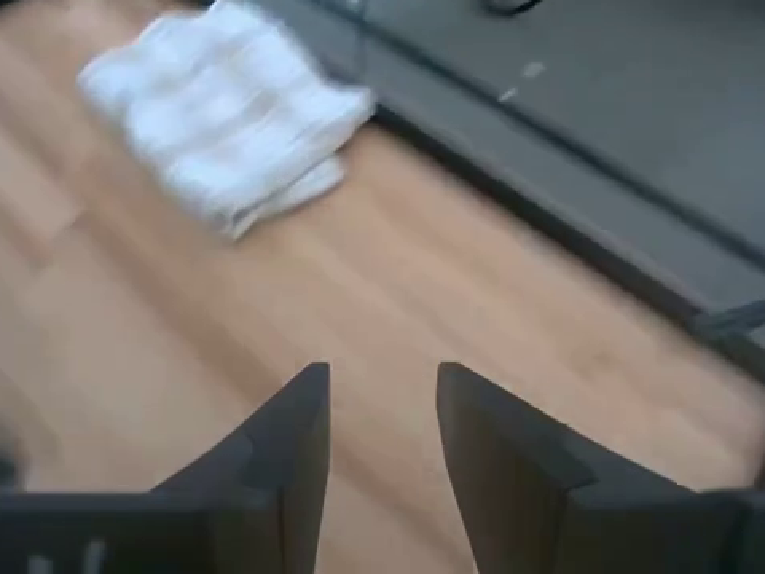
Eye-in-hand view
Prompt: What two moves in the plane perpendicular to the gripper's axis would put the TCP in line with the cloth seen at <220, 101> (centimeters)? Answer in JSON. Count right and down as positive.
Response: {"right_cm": -12.7, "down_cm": -5.1}

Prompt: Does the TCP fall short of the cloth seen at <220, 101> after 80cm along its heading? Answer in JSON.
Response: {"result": false}

